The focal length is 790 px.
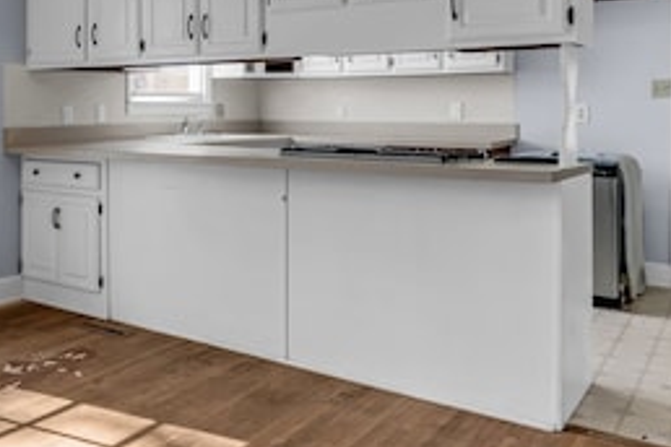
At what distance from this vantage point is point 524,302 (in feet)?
10.2

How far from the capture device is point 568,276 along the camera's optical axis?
319cm

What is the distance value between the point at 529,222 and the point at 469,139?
8.51 feet

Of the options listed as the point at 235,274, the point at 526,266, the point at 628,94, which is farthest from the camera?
the point at 628,94

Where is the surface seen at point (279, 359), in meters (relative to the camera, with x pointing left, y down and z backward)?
(0.27, 0.58, -3.61)

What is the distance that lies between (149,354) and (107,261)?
2.27 feet

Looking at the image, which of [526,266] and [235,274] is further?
[235,274]

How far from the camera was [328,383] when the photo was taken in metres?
3.44

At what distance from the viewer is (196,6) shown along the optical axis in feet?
12.3

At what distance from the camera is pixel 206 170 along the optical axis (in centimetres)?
371

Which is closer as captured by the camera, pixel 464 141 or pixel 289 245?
pixel 289 245

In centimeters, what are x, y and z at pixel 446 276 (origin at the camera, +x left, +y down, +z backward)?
(-38, 18, -321)

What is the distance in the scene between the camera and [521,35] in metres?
3.08

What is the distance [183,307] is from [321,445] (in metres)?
1.27

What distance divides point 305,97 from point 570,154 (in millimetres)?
3080

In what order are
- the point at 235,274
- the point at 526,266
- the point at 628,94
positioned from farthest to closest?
the point at 628,94, the point at 235,274, the point at 526,266

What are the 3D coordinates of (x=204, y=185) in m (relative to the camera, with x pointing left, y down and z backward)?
(0.63, -0.18, -3.72)

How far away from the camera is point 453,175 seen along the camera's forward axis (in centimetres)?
307

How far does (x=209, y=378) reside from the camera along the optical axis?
339 centimetres

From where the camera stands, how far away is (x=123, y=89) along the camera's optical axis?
16.1 ft

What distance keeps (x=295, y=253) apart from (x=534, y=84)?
266 cm

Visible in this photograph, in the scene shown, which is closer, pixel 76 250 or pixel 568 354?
pixel 568 354

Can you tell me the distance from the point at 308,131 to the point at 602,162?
79.3 inches
